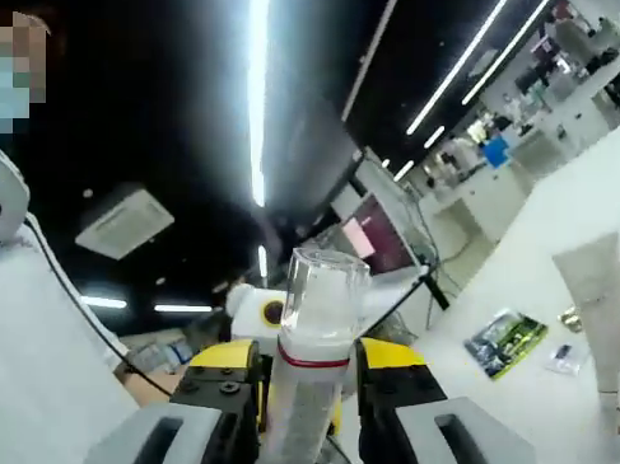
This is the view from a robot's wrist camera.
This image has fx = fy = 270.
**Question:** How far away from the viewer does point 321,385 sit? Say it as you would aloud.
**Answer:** Ten centimetres.

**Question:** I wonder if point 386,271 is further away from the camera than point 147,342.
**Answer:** No.

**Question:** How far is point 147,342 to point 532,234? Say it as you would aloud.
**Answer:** Five hundred eighty-five centimetres.

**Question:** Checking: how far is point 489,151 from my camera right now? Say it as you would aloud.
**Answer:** Two hundred twenty-four centimetres.

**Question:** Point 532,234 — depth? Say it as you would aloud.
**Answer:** Fifty-six centimetres.

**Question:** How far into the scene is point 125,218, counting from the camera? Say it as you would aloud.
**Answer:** Two hundred twenty-seven centimetres.

